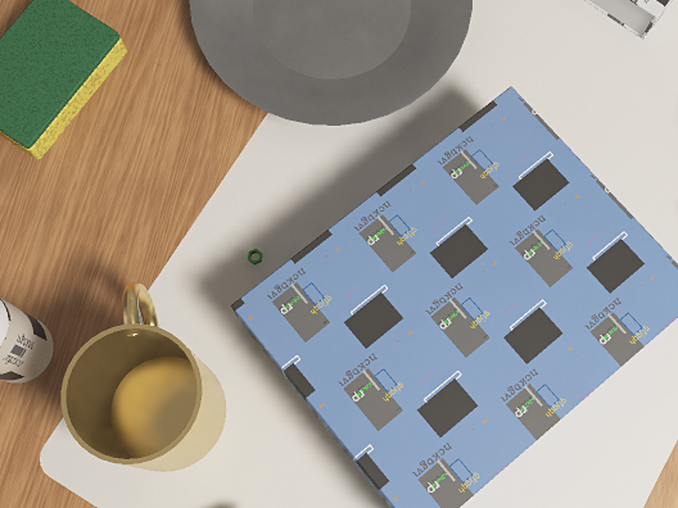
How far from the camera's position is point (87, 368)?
1.922 ft

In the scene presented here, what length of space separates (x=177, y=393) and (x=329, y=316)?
0.13 meters

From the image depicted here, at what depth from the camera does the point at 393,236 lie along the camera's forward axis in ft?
2.03

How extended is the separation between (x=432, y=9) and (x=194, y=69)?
7.36 inches

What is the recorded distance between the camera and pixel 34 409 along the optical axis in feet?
2.17

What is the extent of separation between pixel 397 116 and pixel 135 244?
0.22 meters

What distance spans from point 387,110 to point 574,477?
0.954 feet

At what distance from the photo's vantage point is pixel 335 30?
731 mm

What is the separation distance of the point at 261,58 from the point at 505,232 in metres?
0.24

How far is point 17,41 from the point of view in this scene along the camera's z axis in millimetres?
705

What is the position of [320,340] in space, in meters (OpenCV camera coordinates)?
(-0.012, 0.055, 0.602)

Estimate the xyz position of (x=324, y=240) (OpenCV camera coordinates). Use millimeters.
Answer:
(-10, -9, 619)

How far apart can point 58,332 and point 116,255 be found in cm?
6.8

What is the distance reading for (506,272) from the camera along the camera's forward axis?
2.007 ft

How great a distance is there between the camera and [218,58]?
27.90 inches

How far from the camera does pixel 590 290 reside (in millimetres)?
608

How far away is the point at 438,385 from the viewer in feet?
1.95

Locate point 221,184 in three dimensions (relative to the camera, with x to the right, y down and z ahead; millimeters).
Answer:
(-86, -52, 704)
